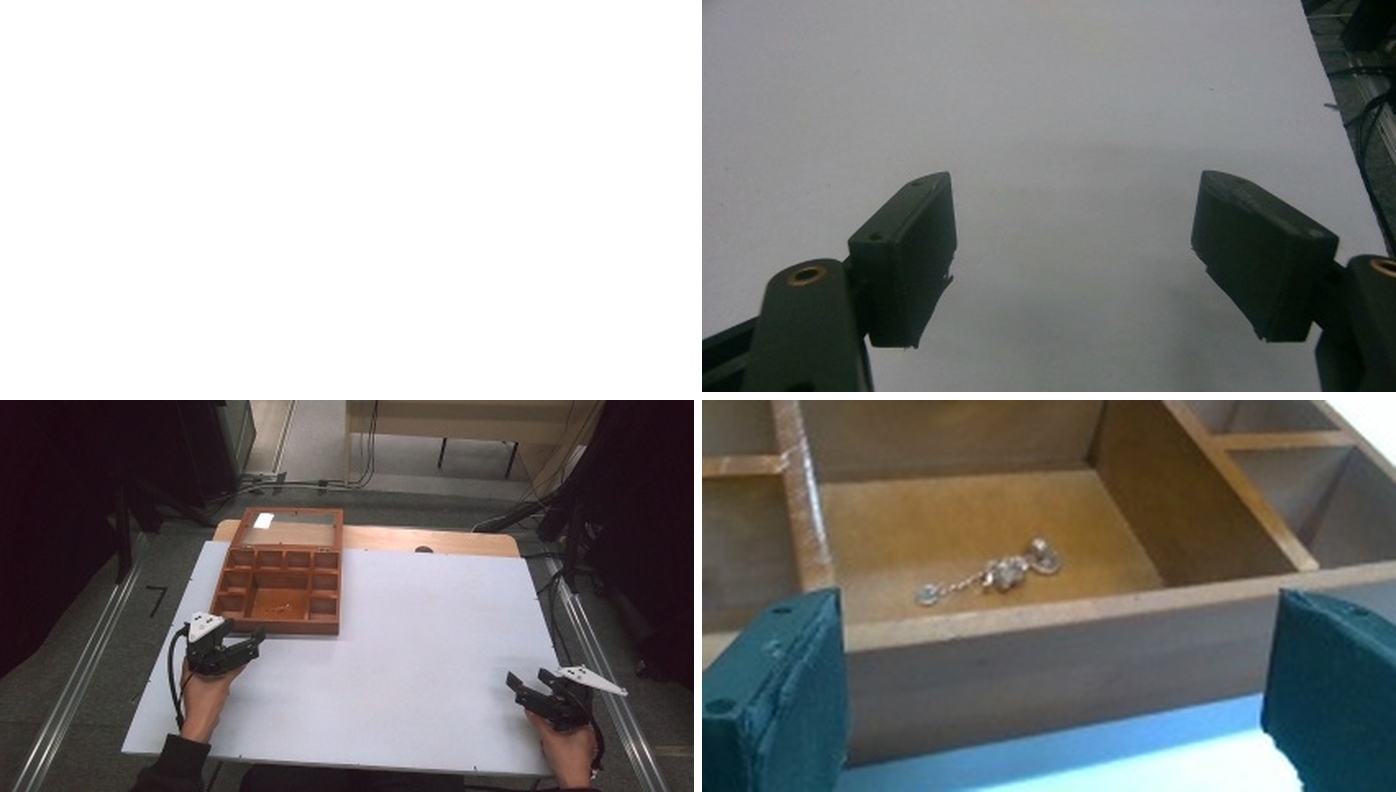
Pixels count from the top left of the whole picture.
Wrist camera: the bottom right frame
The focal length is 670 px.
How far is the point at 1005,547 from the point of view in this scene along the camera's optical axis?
0.240m

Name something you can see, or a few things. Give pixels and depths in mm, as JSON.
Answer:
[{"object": "box", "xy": [1000, 663], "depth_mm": 157}]

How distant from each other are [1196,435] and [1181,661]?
0.080 metres

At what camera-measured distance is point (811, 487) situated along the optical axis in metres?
0.167

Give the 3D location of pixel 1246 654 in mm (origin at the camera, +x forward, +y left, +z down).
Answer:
(198, -56, 17)

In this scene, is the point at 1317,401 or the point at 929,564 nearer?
the point at 929,564

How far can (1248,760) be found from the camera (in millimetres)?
203

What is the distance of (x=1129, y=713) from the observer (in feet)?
0.660

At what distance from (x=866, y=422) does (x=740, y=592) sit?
0.268 feet

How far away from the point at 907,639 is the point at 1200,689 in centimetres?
10.0

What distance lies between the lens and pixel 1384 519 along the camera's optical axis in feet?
0.770

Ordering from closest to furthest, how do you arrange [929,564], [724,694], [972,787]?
[724,694], [972,787], [929,564]

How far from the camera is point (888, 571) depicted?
0.720ft

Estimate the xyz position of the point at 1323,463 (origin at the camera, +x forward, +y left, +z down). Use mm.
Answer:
(243, -94, -46)

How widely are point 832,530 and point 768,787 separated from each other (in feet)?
0.555

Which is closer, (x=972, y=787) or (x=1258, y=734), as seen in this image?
(x=972, y=787)

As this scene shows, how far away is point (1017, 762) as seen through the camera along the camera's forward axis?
0.603 ft

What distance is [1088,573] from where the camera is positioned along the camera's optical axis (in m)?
0.239
